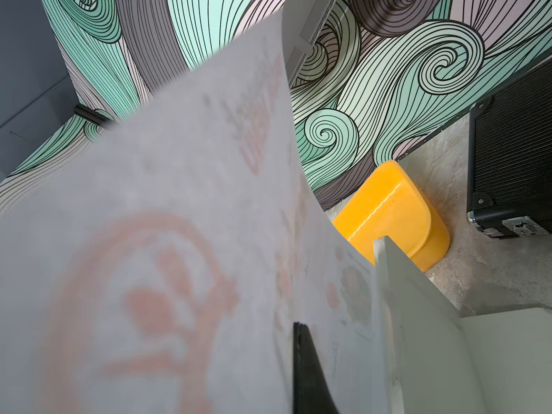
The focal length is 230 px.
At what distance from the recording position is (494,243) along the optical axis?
0.305m

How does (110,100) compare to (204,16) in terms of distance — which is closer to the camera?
(204,16)

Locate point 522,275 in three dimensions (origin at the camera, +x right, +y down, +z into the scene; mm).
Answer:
(299, 78, 265)

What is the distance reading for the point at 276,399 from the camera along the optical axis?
0.065 meters

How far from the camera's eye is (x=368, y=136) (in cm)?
60.3

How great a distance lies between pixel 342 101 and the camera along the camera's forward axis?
0.561 m

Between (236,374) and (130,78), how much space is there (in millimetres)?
859

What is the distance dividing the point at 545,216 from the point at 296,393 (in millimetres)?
328

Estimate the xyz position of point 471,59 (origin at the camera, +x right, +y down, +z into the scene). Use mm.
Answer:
(368, -259, 414)

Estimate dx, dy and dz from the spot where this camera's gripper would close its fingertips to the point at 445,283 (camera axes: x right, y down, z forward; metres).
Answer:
(0.255, 0.060, 0.249)

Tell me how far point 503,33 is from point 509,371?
0.487m

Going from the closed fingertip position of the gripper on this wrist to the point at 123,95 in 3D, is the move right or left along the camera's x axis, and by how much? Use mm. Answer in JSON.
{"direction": "left", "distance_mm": 489}

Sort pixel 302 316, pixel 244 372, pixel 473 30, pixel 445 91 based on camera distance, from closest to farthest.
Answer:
pixel 244 372, pixel 302 316, pixel 473 30, pixel 445 91

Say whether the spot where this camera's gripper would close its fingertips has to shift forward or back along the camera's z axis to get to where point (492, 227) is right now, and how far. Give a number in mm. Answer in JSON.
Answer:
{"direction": "forward", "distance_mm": 182}

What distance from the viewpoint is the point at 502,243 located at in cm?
29.6

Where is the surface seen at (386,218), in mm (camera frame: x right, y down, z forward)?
(257, 25, 522)

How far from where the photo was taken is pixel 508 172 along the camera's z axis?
0.271 meters

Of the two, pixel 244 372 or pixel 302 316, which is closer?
pixel 244 372

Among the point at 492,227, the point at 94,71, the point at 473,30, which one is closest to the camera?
the point at 492,227

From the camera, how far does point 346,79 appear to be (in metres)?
0.517

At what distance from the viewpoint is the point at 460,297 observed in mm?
317

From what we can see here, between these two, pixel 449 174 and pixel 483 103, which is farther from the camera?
pixel 449 174

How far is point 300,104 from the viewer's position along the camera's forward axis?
60.0 centimetres

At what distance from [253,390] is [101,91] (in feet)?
3.261

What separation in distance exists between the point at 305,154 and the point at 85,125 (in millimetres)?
771

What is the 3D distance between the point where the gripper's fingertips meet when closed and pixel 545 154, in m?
0.350

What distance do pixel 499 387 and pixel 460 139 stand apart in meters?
0.373
